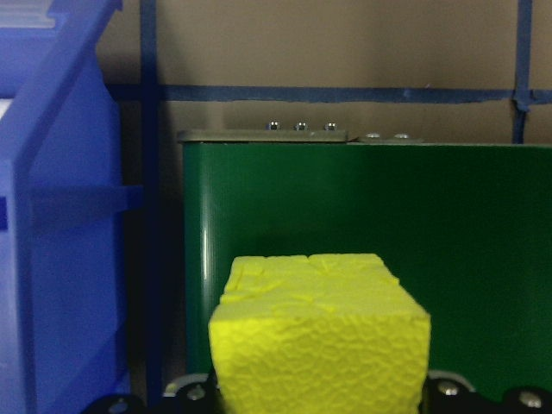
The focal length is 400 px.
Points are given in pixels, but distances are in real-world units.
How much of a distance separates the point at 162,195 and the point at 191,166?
0.073 meters

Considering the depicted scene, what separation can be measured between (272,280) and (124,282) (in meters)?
0.149

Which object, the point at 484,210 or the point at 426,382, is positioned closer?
the point at 426,382

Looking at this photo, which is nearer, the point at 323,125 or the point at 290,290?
the point at 290,290

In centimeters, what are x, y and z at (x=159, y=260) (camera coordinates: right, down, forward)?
(-7.9, 3.5, 26.1)

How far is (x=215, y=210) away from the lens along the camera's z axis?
19.4 centimetres

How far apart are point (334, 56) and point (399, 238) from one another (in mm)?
126

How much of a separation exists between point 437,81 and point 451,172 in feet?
0.286

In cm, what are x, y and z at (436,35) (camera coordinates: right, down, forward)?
(10.1, -11.0, 25.6)

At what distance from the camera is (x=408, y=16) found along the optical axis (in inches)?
10.00

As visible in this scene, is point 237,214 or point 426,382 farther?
point 237,214

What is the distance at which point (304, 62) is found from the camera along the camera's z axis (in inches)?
9.97

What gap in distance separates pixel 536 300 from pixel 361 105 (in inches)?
5.86

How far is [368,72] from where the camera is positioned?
255 mm

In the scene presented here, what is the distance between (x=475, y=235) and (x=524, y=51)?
0.143 metres

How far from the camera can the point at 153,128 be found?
10.03 inches

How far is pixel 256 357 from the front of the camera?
11.5cm

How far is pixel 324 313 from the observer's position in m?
0.116

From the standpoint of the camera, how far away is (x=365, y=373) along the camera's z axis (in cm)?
11.5

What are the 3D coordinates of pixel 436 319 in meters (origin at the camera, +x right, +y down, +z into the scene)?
(0.081, 0.058, 0.206)

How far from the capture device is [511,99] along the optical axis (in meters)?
0.262
